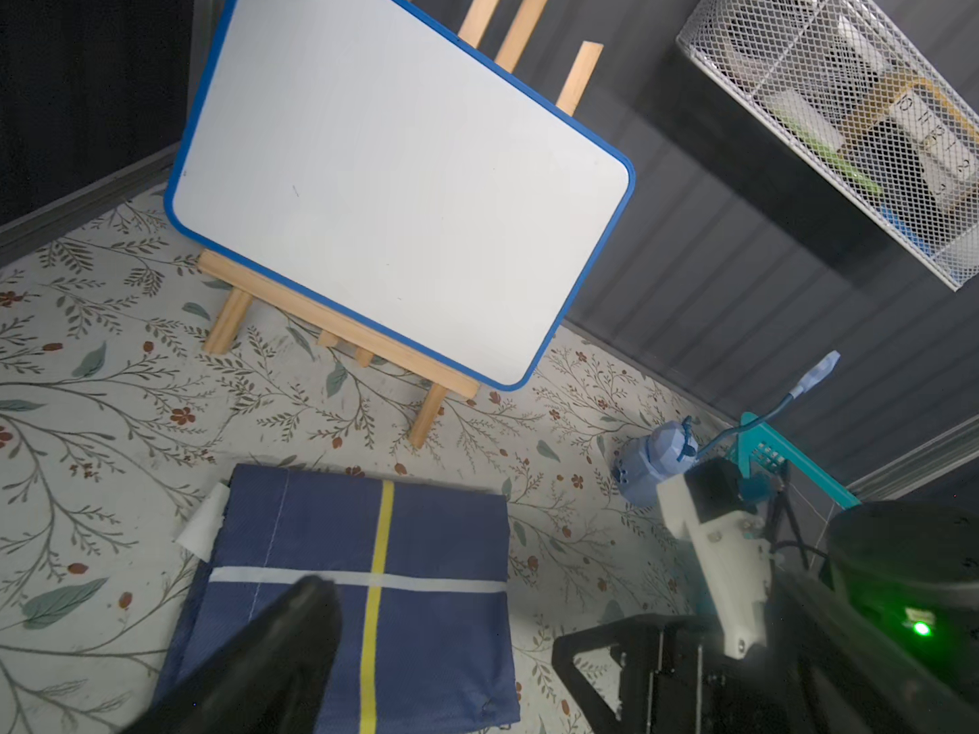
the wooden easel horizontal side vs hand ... left
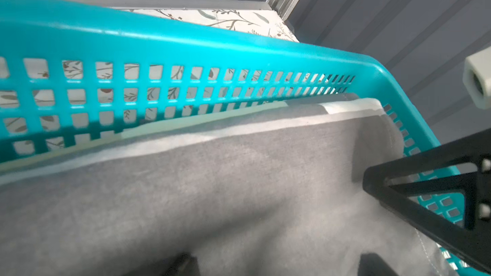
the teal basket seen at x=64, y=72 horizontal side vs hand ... left
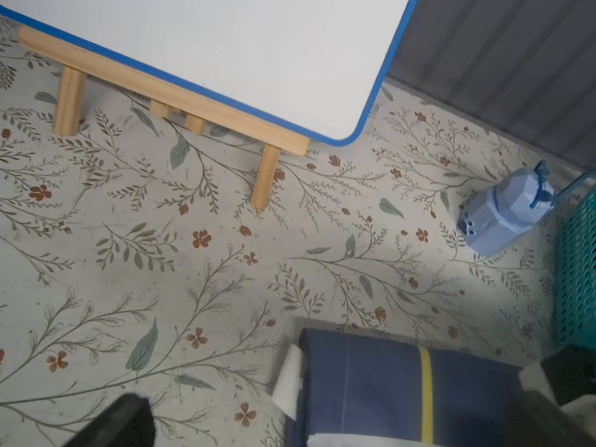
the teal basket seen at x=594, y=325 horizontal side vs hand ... right
